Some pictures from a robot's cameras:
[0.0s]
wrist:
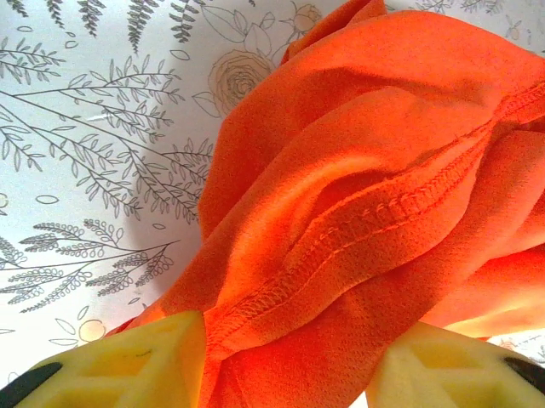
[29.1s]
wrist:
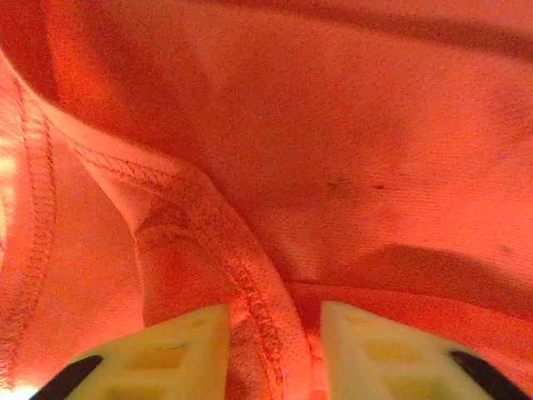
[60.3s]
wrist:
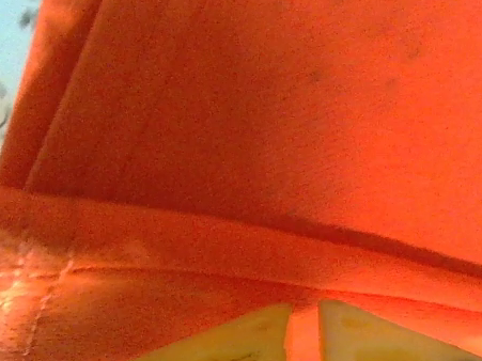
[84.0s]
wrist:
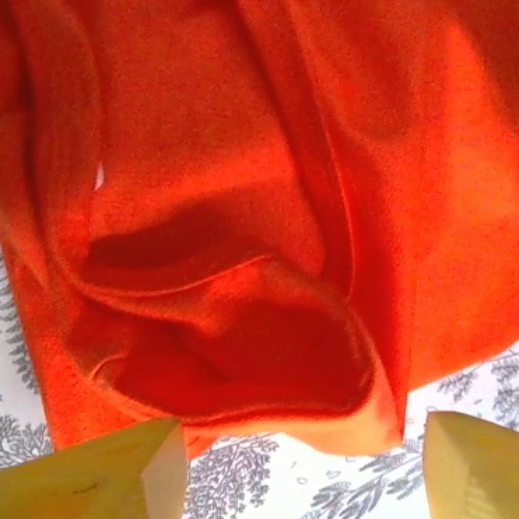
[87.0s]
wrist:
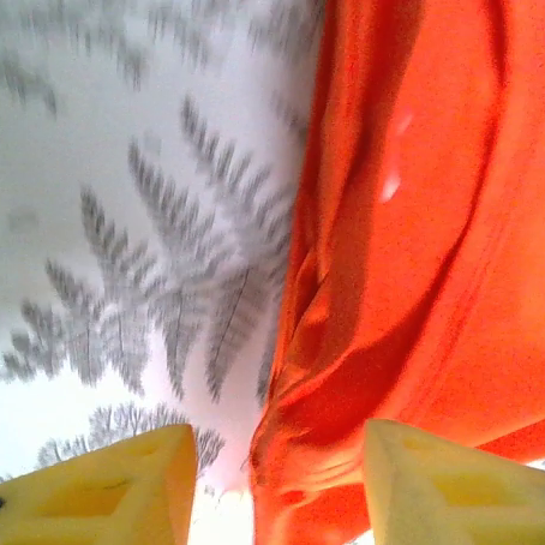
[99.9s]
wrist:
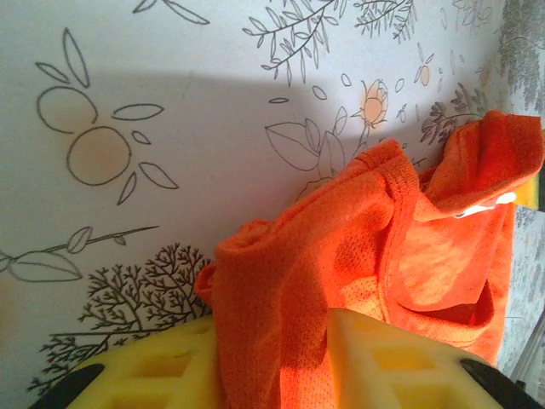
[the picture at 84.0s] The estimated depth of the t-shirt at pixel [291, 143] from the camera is 18.0 cm.
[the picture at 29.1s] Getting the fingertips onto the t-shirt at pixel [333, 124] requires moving 1.7 cm right, 5.1 cm up and 2.5 cm forward.
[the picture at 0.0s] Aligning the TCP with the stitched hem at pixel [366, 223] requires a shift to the right.
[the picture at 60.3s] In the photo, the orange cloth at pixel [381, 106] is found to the right of the gripper.
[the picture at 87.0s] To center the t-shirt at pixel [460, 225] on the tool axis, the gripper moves 6.4 cm right and 1.6 cm up.
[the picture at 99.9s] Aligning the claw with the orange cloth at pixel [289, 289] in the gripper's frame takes 0.2 cm right and 1.6 cm up.
